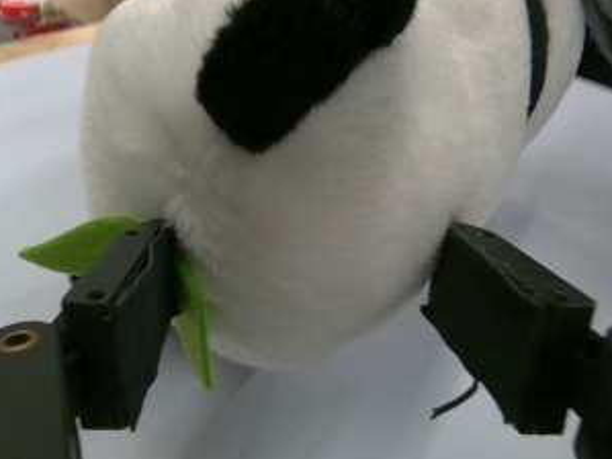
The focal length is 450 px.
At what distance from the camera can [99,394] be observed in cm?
6.7

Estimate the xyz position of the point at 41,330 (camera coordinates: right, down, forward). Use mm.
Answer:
(-40, 15, 63)

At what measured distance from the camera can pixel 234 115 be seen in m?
0.089

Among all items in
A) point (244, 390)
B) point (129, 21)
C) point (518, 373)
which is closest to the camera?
point (518, 373)

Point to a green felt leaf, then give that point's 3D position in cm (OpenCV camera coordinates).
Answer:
[84, 246], at (-5.7, 0.4, 10.9)

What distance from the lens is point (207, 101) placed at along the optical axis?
0.089 m

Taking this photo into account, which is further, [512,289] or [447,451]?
[447,451]

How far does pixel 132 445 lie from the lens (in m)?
0.129

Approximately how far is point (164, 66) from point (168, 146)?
1.8 cm

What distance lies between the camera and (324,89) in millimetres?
88

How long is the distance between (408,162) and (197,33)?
0.053 meters

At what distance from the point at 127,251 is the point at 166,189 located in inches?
0.65

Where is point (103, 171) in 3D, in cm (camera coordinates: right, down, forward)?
(-4.7, -1.3, 9.8)

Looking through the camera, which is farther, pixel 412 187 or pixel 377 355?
pixel 377 355

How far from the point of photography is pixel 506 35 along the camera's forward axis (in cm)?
11.6

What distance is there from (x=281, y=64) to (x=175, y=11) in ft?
0.092

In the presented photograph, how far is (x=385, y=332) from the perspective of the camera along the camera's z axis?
18.3 centimetres

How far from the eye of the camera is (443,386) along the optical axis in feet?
0.561
